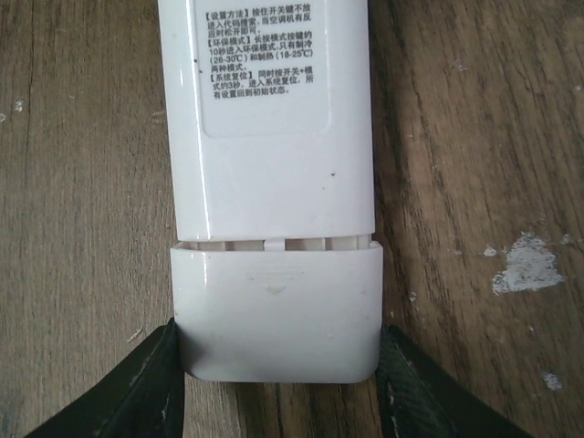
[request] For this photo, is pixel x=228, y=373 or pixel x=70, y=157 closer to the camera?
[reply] Looks like pixel x=228, y=373.
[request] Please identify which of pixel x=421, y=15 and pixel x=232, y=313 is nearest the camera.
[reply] It's pixel x=232, y=313.
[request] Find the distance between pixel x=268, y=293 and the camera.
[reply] Its depth is about 0.088 meters.
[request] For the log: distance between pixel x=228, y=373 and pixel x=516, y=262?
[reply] It comes to 0.089 meters.
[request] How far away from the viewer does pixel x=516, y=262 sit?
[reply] It's roughly 0.105 meters from the lens.
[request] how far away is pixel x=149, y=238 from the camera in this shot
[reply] Somewhere near 0.120 meters.
